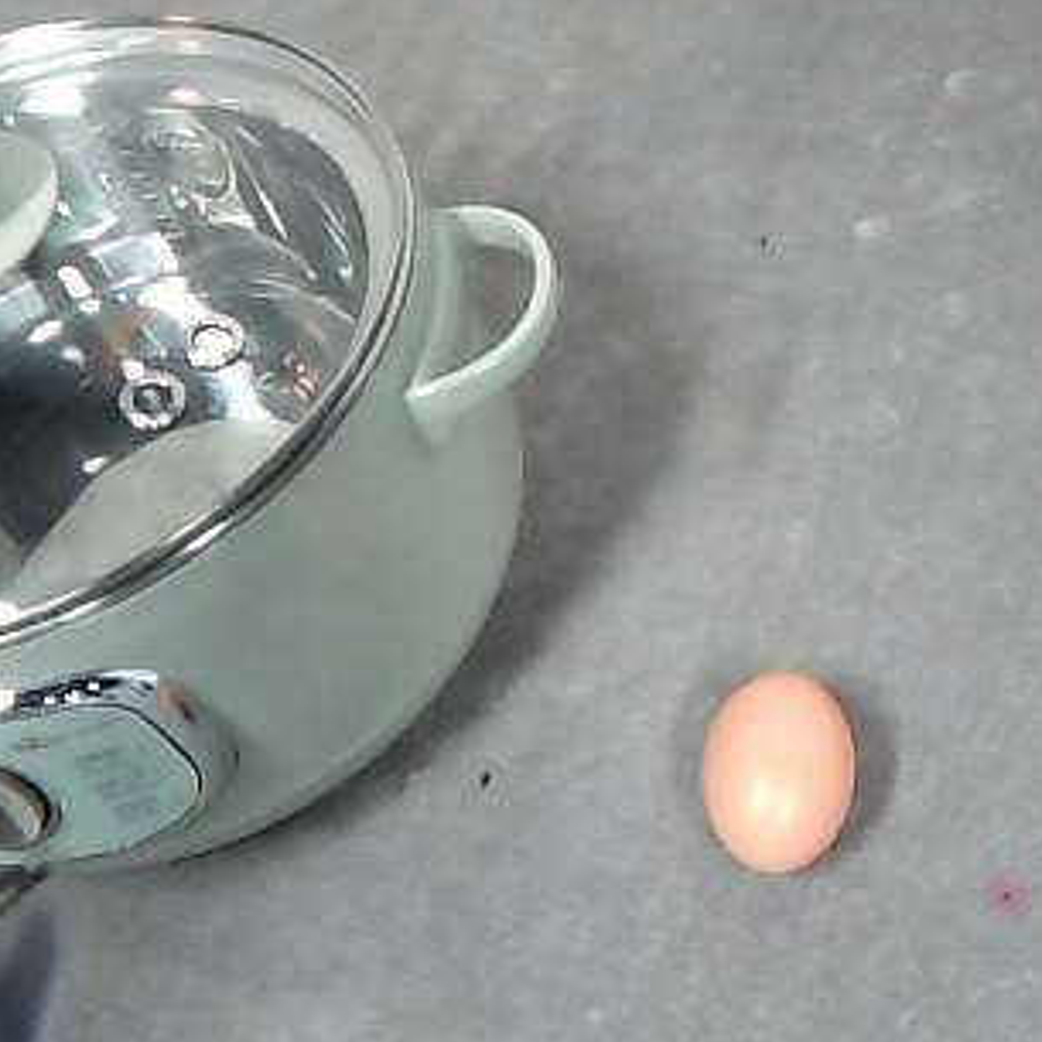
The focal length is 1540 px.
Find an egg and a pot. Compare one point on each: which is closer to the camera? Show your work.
Egg: at (780, 760), depth: about 41.9 cm
Pot: at (52, 435), depth: about 52.6 cm
Depths: 41.9 < 52.6
Closer to the camera: egg
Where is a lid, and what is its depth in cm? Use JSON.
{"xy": [22, 322], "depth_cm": 49.8}
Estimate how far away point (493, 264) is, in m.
0.431
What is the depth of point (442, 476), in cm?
42.8
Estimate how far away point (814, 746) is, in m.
0.421
